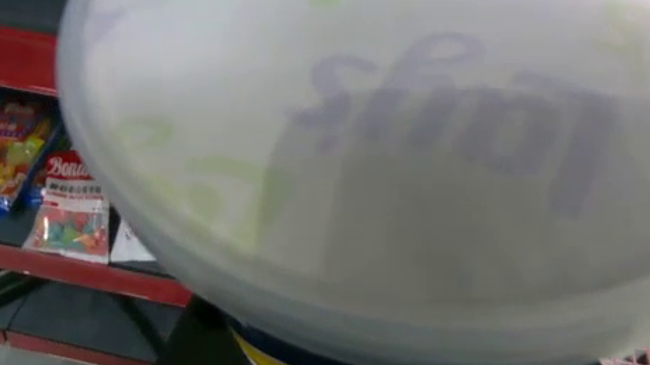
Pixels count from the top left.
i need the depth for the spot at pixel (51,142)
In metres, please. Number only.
0.725
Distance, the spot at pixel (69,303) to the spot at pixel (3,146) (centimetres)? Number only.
44.8
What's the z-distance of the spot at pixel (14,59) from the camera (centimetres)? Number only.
30.9
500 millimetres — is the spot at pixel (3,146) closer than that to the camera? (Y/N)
N
